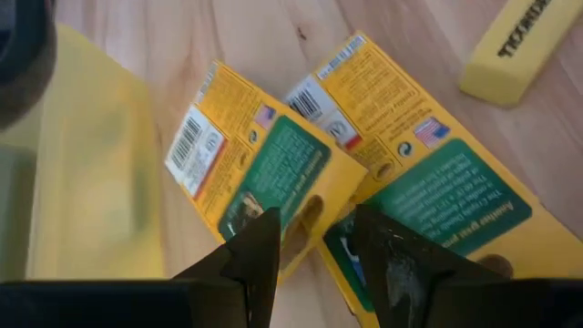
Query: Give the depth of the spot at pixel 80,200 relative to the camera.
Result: Roughly 23.6 cm.
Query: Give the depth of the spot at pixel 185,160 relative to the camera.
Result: Roughly 16.6 cm.
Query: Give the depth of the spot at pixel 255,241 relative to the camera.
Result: Roughly 7.5 cm.
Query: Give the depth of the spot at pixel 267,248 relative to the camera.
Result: Roughly 7.6 cm.
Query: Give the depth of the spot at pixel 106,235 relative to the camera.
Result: Roughly 20.9 cm.
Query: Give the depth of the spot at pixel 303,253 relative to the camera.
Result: Roughly 11.1 cm.
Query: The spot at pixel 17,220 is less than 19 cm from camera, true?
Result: nope
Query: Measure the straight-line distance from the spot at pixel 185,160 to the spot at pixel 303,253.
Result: The distance is about 9.2 cm.
